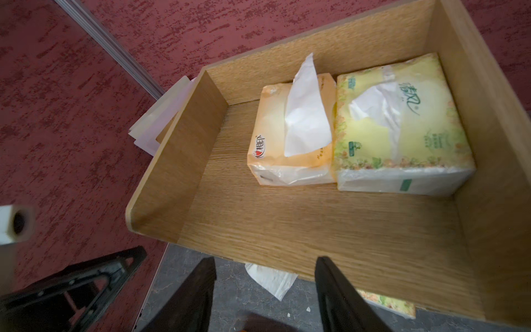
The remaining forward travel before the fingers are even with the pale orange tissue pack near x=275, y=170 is 117 millimeters.
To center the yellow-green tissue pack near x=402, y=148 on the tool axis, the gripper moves 113 millimeters to the right and 30 millimeters up.
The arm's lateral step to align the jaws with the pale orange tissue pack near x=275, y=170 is 13 millimeters to the right.
